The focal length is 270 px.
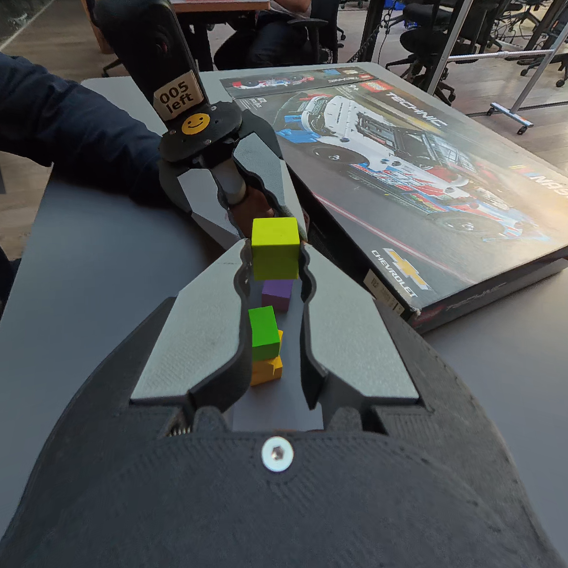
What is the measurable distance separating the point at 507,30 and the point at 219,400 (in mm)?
6350

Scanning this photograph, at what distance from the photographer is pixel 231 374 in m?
0.070

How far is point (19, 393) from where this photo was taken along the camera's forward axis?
0.199m

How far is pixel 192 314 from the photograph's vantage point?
0.087 m

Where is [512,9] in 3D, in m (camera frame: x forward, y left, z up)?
(3.401, -2.980, 3.608)

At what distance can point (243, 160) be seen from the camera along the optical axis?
0.632ft

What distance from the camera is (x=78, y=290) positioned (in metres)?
0.253

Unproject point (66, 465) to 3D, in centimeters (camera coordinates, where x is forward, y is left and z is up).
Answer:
(5.2, 4.2, -3.5)

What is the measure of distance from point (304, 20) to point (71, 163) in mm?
1817

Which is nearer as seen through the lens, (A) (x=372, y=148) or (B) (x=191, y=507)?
(B) (x=191, y=507)

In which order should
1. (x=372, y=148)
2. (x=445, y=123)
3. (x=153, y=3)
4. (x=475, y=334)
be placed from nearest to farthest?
(x=153, y=3) < (x=475, y=334) < (x=372, y=148) < (x=445, y=123)

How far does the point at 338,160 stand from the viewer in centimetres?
28.6

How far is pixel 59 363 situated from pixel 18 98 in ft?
0.975

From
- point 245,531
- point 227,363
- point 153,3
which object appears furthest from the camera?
point 153,3

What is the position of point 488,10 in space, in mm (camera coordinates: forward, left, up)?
(1843, -1453, 1956)

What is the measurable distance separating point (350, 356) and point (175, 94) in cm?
23.5

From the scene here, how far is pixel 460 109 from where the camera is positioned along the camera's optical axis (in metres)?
2.403

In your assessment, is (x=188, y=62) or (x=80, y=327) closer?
(x=188, y=62)

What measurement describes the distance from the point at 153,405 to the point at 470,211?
28.5cm

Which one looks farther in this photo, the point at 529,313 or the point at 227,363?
the point at 529,313

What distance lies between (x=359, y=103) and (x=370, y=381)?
0.434 metres

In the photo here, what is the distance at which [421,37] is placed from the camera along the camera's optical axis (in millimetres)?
2064

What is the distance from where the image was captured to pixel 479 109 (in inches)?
95.33
